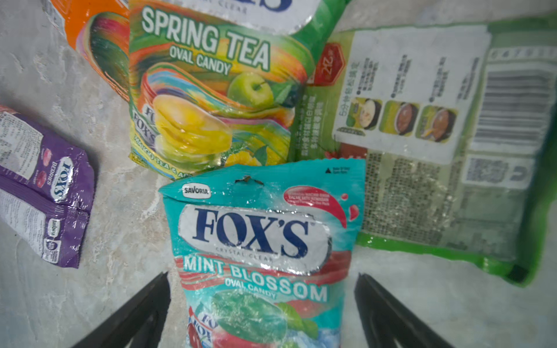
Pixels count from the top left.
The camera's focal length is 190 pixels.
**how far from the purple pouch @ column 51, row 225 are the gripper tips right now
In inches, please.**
10.0 in

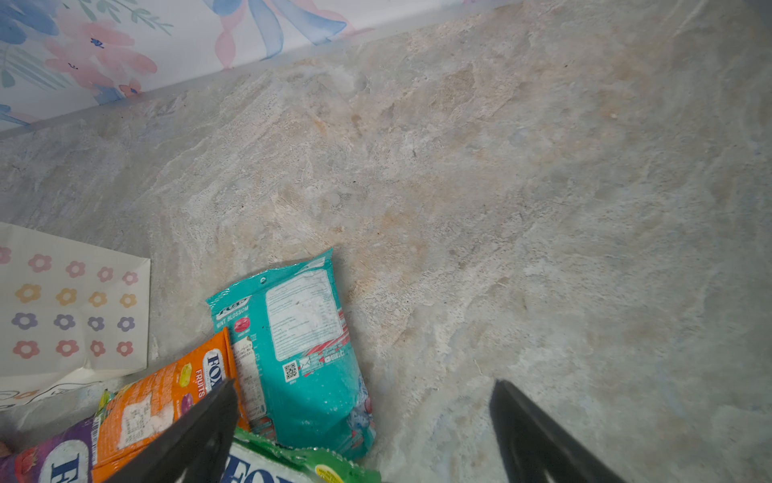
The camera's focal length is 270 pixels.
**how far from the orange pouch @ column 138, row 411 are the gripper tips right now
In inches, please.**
9.7 in

